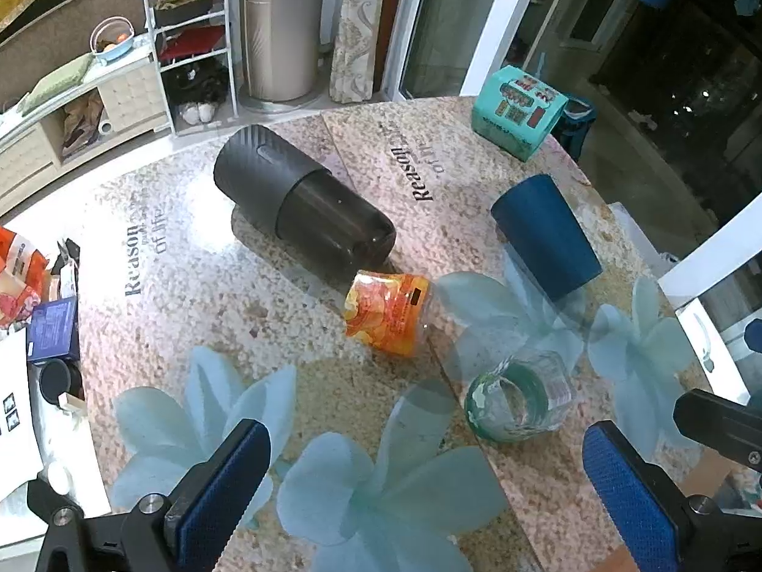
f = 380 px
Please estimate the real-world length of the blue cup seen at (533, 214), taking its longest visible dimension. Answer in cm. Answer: 11.6cm.
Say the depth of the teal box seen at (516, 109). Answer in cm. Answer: 39.8cm.
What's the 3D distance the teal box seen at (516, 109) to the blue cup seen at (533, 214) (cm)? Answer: 15.9cm.
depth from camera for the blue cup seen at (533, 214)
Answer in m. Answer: 0.346m.
